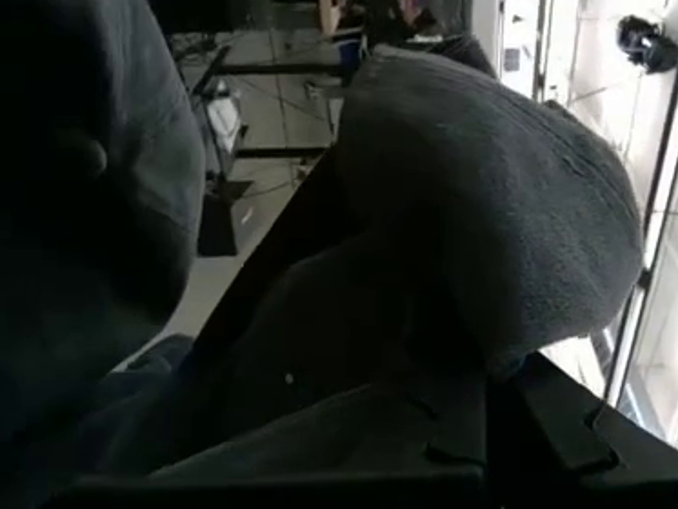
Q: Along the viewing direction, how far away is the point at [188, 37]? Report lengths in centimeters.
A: roughly 291.3 centimeters
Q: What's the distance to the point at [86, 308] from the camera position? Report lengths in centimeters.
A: roughly 19.5 centimeters
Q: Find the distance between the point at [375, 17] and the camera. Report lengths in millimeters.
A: roughly 3295 millimeters
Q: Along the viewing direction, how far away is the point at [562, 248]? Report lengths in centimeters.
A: roughly 9.3 centimeters
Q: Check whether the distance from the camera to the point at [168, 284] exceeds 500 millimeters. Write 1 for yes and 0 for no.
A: 0
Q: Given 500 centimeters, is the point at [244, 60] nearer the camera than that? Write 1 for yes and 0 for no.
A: 1
